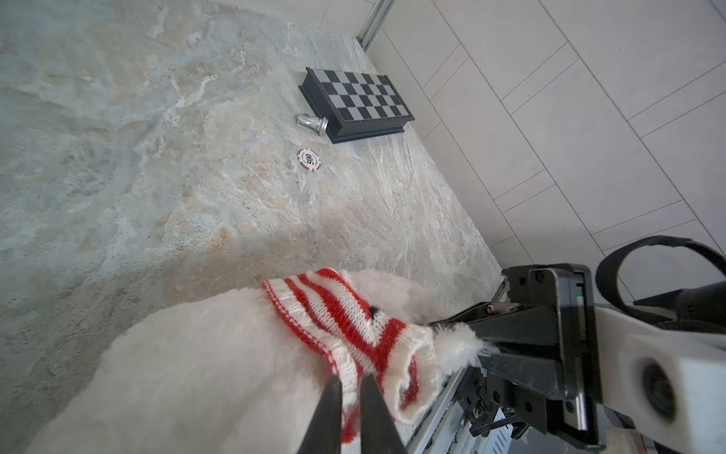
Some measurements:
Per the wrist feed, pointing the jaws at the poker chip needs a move up.
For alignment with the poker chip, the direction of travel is left.
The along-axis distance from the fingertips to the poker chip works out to 14 in.
